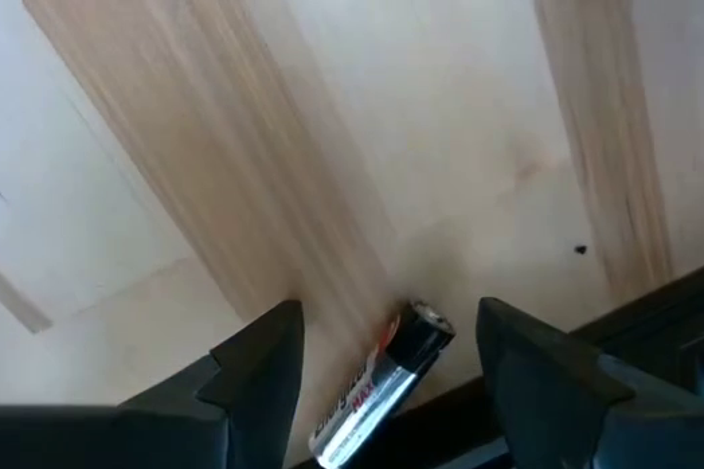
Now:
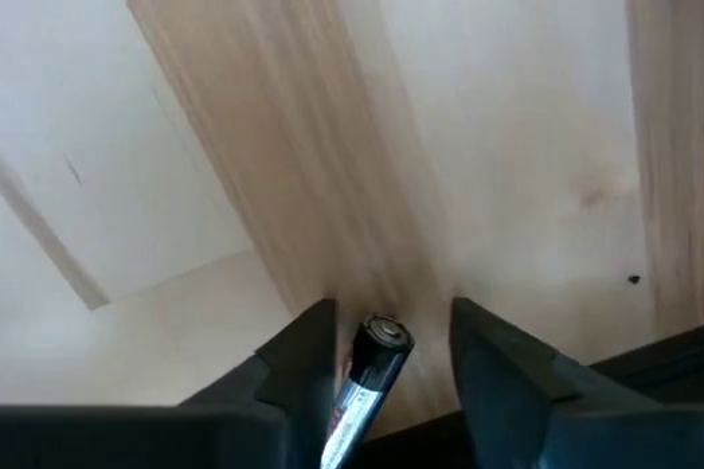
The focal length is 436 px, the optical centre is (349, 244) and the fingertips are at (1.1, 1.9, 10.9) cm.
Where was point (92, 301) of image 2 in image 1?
[34, 324]
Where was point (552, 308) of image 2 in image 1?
[507, 286]
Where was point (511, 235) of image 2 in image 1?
[451, 217]
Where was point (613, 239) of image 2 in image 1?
[552, 211]
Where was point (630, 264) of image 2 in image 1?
[574, 234]
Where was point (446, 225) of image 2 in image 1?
[385, 211]
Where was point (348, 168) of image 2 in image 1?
[282, 170]
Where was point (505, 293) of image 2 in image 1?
[458, 276]
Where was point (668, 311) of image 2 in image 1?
[620, 277]
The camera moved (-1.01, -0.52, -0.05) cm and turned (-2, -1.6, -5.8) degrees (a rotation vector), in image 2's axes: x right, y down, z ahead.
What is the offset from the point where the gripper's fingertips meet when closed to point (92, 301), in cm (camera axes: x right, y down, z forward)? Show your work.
In image 1: (34, 324)
Lens distortion: small
Corrected for the turn = (34, 324) rotated by (2, 1.6, 5.8) degrees = (48, 276)
Shift in x = 48 - 92 = -44 px
Pixels from centre = 48 - 349 = -301 px
Depth = (focal length · move right - pixels from centre · move ahead) / shift = (436 · (-1.01) - (-301) · (-0.05)) / (-44) = (-440.36 - 15.05) / (-44) = -455.41 / (-44) = 10.4 cm
Right of the camera = (x - centre x) · depth / focal length = (92 - 349) · 10.4 / 436 = -6.1 cm
Down from the camera = (y - centre y) · depth / focal length = (301 - 244) · 10.4 / 436 = 1.4 cm
Offset = (right, down, depth) - fingertips = (-6.1, 1.4, 10.4) - (1.1, 1.9, 10.9) = (-7.2, -0.5, -0.5) cm
Would closing now pinch that exact spot? no
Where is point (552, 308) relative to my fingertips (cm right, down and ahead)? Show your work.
In image 1: (507, 286)
Lens distortion: small
Corrected for the turn = (507, 286) rotated by (2, 1.6, 5.8) degrees = (516, 288)
Shift in x = 516 - 552 = -36 px
Pixels from centre = 516 - 349 = 167 px
Depth = (focal length · move right - pixels from centre · move ahead) / shift = (436 · (-1.01) - 167 · (-0.05)) / (-36) = (-440.36 - (-8.35)) / (-36) = -432.01 / (-36) = 12.0 cm
Right of the camera = (x - centre x) · depth / focal length = (552 - 349) · 12.0 / 436 = 5.6 cm
Down from the camera = (y - centre y) · depth / focal length = (308 - 244) · 12.0 / 436 = 1.8 cm
Offset = (right, down, depth) - fingertips = (5.6, 1.8, 12.0) - (1.1, 1.9, 10.9) = (4.5, -0.1, 1.1) cm
Would closing now pinch that exact spot? maybe
